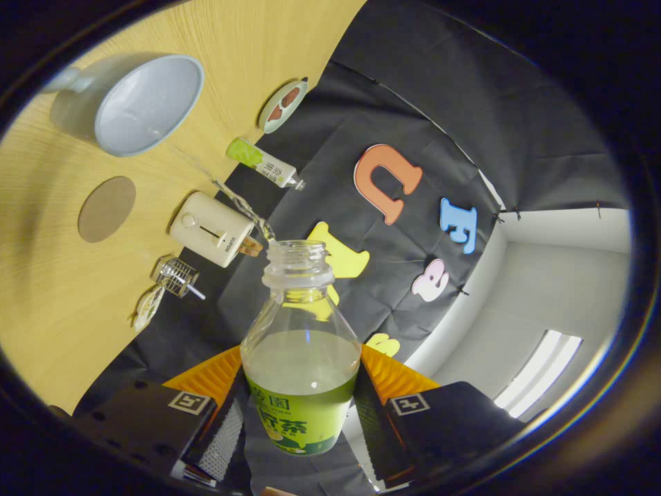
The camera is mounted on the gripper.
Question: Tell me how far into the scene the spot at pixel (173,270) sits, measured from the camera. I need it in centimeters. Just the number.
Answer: 50

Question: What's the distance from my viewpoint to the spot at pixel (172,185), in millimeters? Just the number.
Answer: 358

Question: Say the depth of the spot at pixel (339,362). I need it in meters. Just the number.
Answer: 0.09

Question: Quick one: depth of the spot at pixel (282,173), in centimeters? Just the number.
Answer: 46

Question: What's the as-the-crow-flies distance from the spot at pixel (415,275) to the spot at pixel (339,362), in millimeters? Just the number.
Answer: 972

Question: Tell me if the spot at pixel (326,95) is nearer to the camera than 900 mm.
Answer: Yep

